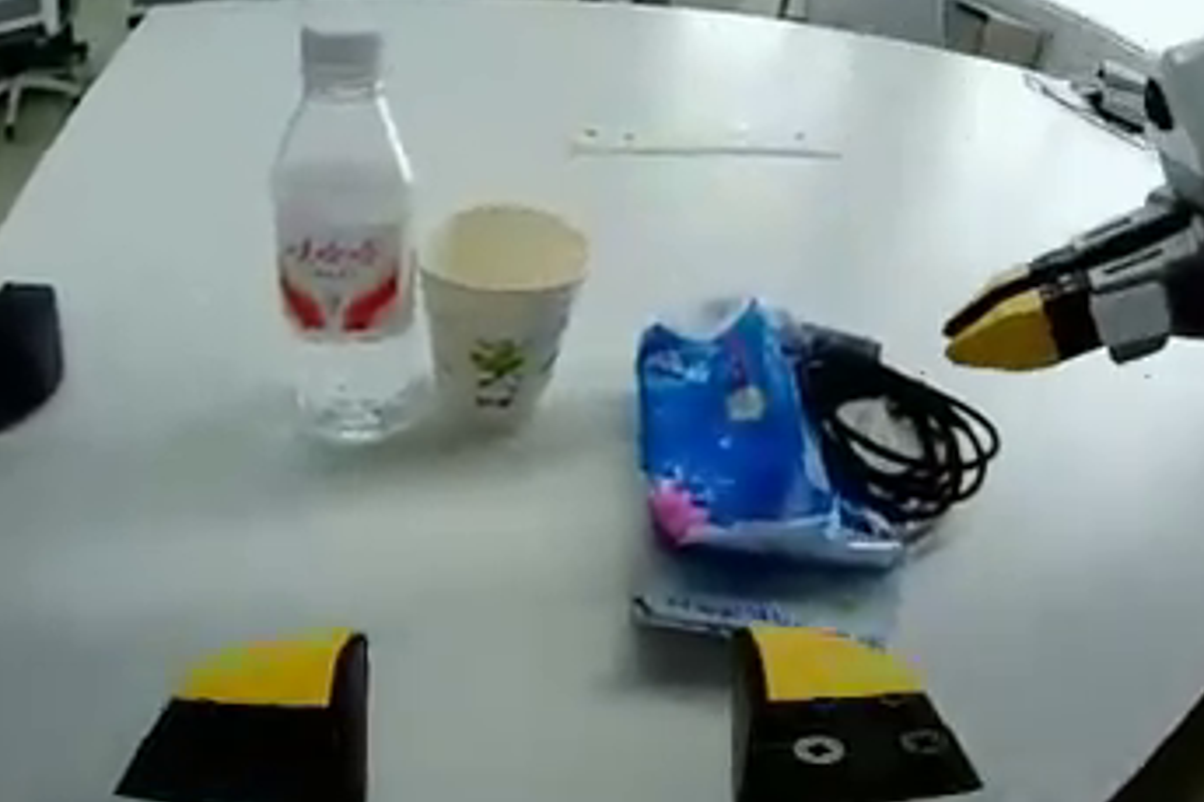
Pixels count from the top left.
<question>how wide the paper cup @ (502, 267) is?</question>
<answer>About 56 millimetres</answer>
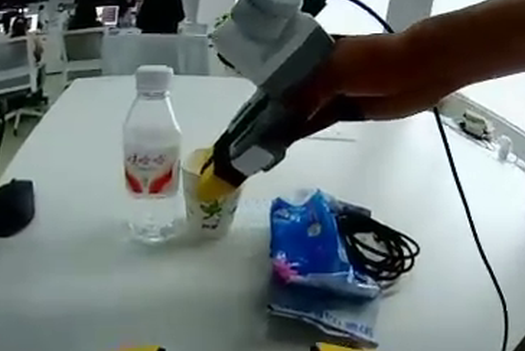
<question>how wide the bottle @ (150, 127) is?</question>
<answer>About 49 millimetres</answer>
